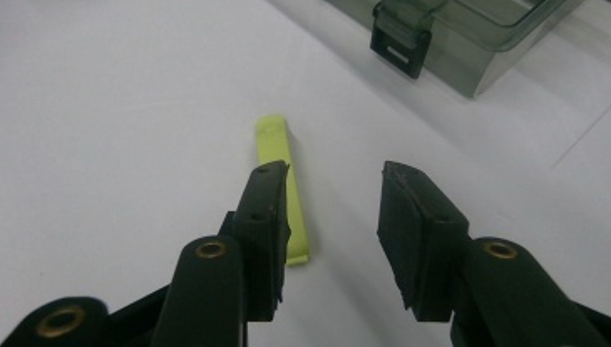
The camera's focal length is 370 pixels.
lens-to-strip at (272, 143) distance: 15 centimeters
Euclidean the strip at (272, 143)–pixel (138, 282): 8 centimeters
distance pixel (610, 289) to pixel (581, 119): 7 centimeters
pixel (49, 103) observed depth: 19 centimeters
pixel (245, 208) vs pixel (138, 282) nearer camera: pixel (245, 208)
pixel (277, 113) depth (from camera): 17 centimeters
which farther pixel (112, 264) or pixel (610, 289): pixel (112, 264)
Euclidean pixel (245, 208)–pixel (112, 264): 10 centimeters
